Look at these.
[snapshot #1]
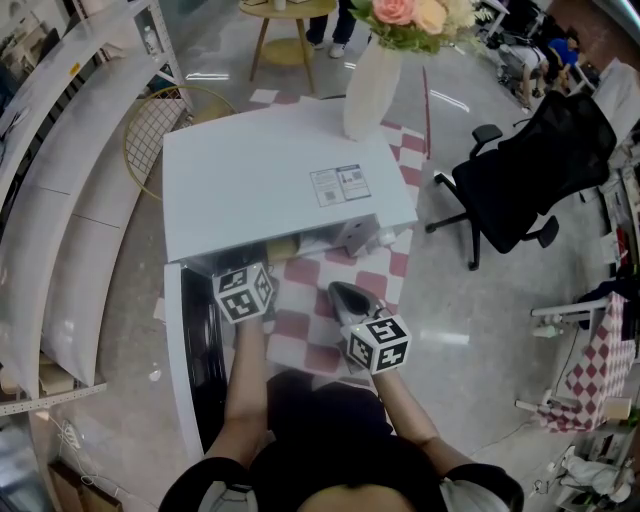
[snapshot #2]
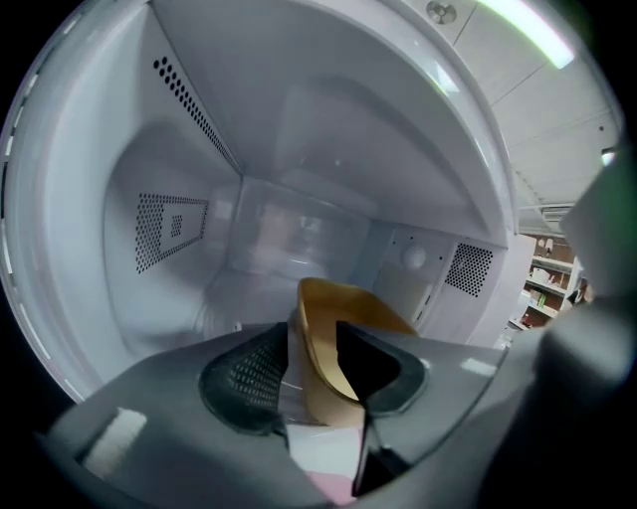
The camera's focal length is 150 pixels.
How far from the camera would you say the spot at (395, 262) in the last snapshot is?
9.5 inches
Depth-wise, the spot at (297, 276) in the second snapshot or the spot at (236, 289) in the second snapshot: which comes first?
The spot at (236, 289) in the second snapshot
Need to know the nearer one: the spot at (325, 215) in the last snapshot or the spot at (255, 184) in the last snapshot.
The spot at (255, 184) in the last snapshot
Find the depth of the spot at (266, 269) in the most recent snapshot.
10.9 inches
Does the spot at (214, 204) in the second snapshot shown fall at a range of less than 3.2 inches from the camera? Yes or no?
No
